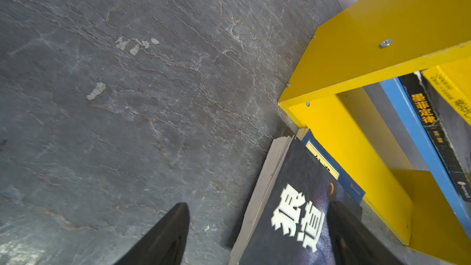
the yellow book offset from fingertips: 6.5 in to the right, 1.6 in up, 2.9 in forward
